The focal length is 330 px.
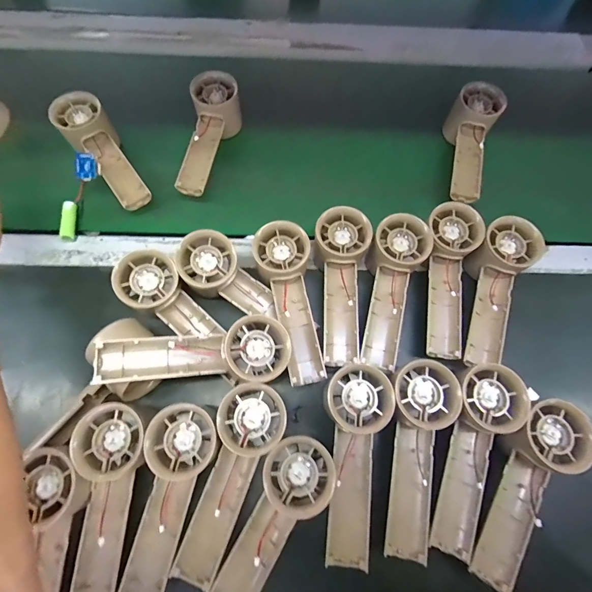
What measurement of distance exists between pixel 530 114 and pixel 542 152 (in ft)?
0.28

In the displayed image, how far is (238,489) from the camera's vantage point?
0.28 m

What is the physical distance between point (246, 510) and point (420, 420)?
0.540 ft

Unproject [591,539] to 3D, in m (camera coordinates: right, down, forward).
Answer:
(0.284, 0.234, 0.314)

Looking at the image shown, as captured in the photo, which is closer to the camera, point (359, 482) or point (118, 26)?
point (359, 482)

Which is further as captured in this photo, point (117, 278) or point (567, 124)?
point (567, 124)

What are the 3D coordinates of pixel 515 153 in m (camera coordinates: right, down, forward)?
(0.513, -0.333, 0.761)

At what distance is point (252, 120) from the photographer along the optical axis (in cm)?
59.6

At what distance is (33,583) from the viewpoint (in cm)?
17.7

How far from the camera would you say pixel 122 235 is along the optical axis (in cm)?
38.2

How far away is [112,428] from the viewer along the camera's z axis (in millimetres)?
275

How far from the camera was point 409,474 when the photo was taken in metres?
0.29

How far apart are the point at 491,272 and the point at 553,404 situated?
5.31 inches

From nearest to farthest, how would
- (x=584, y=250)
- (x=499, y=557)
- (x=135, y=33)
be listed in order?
(x=499, y=557) → (x=584, y=250) → (x=135, y=33)

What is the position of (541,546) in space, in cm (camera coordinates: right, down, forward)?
(24.8, 25.3, 32.9)

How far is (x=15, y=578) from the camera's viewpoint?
0.17 m

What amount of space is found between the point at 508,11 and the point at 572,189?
0.39 metres

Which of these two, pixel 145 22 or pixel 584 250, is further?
pixel 145 22

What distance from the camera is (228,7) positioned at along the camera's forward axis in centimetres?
112.5

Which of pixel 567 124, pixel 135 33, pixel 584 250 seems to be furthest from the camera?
pixel 567 124

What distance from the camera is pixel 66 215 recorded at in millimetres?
377

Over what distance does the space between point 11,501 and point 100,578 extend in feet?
0.38

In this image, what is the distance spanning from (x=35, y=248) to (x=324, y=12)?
0.92m
